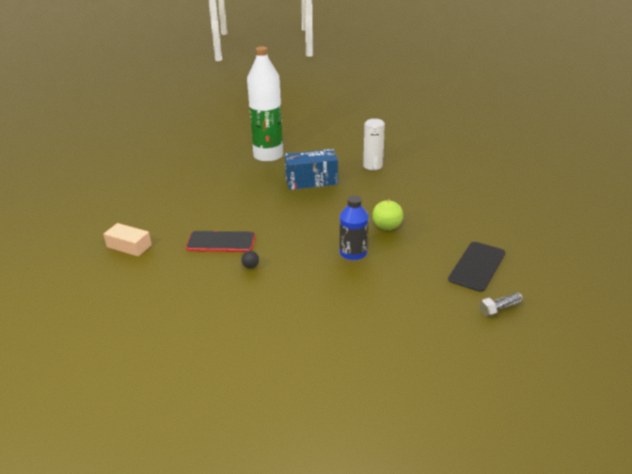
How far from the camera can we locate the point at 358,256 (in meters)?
1.32

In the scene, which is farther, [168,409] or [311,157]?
[311,157]

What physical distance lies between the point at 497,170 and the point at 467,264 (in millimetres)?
461

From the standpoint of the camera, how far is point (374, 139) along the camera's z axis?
5.268ft

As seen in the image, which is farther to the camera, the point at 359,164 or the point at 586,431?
the point at 359,164

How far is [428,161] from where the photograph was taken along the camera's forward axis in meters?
1.70

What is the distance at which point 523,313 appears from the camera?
1178 millimetres

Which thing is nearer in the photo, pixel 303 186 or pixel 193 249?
pixel 193 249

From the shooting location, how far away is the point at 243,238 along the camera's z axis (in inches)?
54.64

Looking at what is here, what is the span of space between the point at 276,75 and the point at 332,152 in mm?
260

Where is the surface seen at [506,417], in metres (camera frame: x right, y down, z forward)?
(0.304, 0.288, 0.976)

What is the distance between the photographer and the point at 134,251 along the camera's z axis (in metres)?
1.34

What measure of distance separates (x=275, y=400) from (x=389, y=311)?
0.31 m

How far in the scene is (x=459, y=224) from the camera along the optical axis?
1.44 meters

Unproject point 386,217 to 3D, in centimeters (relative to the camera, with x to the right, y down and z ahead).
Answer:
(16.0, -4.4, 138.1)

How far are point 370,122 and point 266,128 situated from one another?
0.945 feet

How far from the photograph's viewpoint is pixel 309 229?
1.43 m
